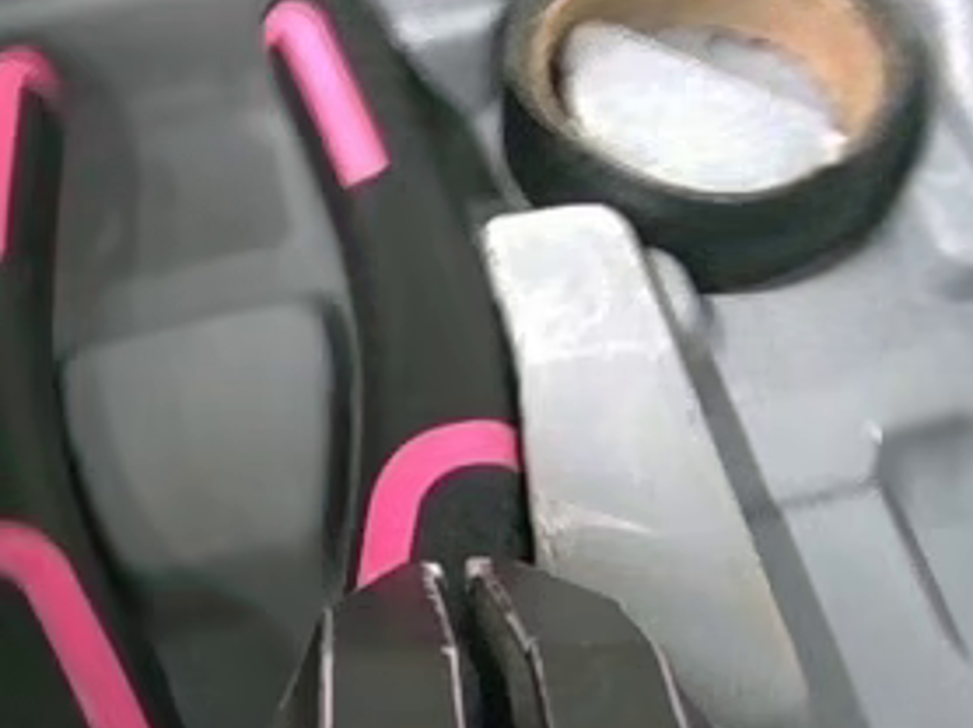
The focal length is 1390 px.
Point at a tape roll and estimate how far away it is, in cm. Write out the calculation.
Location: (715, 78)
Edge pixels: (511, 0), (896, 184)
Size in pixels = √((896 − 511)² + (184 − 0)²) = 427 px
Actual size ≈ 4.1 cm
Distance = focal length × actual size / size in pixels = 1390 × 4.1 / 427 = 13.3 cm
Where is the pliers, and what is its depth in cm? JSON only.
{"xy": [22, 701], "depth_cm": 10.6}
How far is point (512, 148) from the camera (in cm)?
13.5
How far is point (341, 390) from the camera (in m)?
0.12
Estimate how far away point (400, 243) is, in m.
0.12
